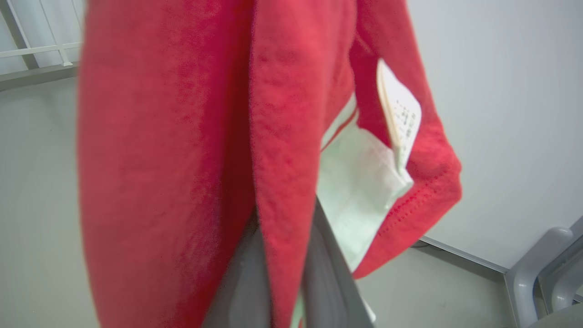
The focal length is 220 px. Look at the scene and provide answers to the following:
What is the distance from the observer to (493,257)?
1.686ft

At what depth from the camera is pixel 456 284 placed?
0.558m

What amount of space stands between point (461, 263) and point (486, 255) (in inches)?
4.27

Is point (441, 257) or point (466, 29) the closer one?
point (466, 29)

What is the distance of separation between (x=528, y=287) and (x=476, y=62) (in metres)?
0.520

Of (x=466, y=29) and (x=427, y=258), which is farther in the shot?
(x=427, y=258)

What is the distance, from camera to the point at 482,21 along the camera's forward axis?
0.343m

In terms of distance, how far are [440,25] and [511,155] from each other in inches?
10.95

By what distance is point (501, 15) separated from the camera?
12.91 inches

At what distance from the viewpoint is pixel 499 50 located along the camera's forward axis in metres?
0.348

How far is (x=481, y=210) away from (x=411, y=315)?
0.284m

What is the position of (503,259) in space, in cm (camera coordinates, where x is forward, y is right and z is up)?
(50.2, 51.1, -23.0)

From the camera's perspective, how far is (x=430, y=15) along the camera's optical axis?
374 millimetres

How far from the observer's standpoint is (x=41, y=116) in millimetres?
777

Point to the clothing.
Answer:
(182,136)

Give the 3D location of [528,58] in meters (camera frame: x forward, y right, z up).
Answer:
(0.333, 0.386, 0.168)

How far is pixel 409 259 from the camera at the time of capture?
61.2 cm

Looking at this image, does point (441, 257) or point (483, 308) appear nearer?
point (483, 308)
